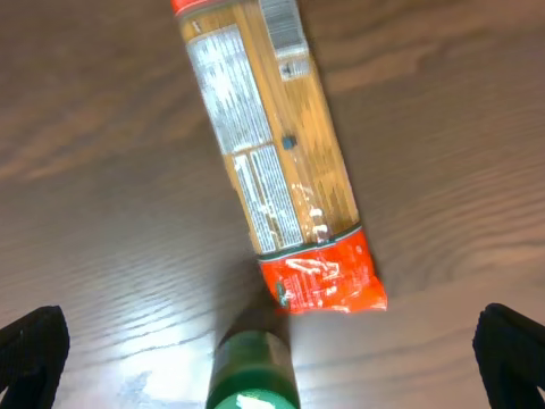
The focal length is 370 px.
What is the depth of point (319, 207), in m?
0.271
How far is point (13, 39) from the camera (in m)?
0.271
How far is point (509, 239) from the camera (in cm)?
32.1
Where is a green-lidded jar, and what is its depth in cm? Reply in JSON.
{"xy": [252, 375], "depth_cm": 24.8}
